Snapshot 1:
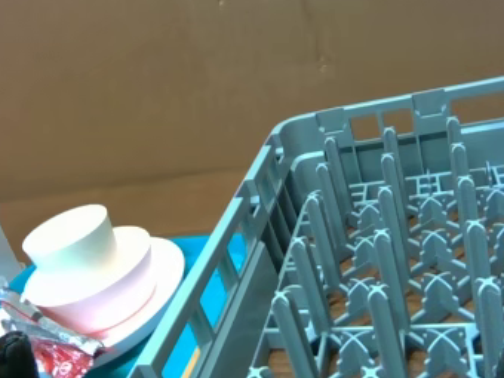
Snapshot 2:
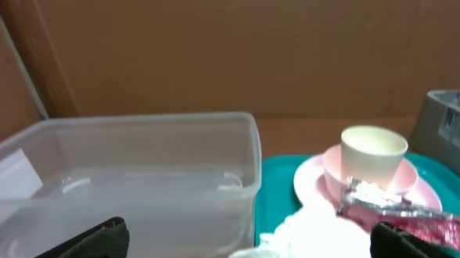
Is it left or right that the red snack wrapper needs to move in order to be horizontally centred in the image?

Left

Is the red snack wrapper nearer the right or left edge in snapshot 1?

Left

